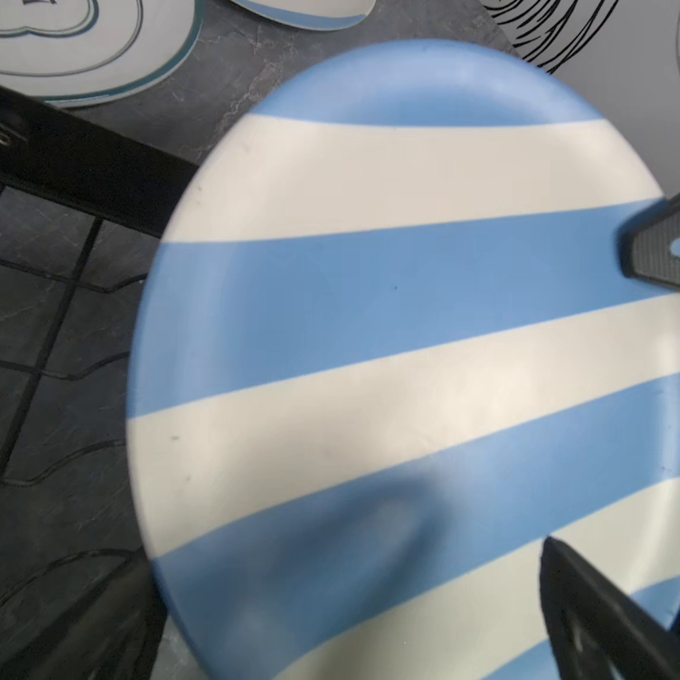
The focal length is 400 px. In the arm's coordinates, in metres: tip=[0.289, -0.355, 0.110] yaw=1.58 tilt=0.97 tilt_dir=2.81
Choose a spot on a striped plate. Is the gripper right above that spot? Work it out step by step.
Striped plate: pixel (414, 390)
Where the gripper would land: (341, 551)
Gap right in the image ≈ 0.017 m
Gap up in the image ≈ 0.039 m
Image right, in the arm's axes = (cos(yaw), sin(yaw)) = (cos(1.58), sin(1.58)) = (-0.009, 1.000)
Image up, in the arm's axes = (-sin(yaw), cos(yaw)) = (-1.000, -0.009)
Move = gap right × image right + gap up × image up = 0.017 × (-0.009, 1.000) + 0.039 × (-1.000, -0.009) = (-0.039, 0.017) m
Target = tip + move = (0.289, -0.355) + (-0.039, 0.017) = (0.250, -0.338) m
Distance to move = √((-0.039)² + 0.017²) = 0.043 m
Lined up (within 0.02 m)? 0.043 ≥ 0.02, so no
